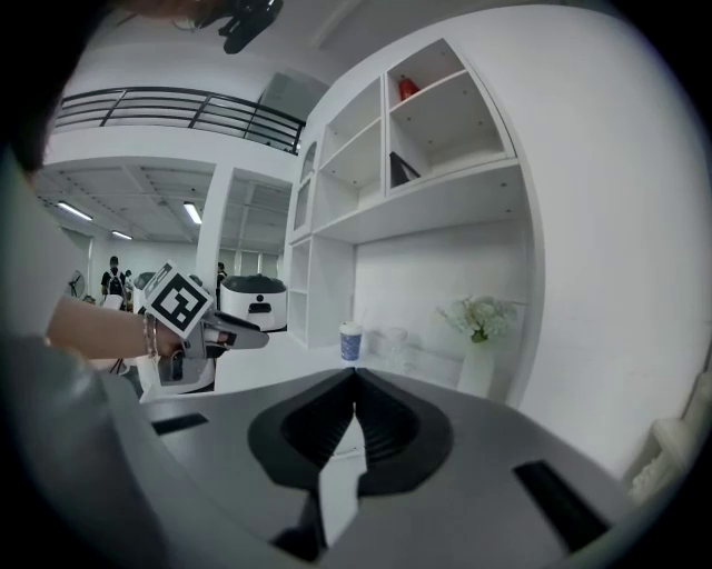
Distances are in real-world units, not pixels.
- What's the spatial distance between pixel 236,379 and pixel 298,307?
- 567 mm
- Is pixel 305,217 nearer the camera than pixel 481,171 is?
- no
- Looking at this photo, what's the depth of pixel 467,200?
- 317 mm
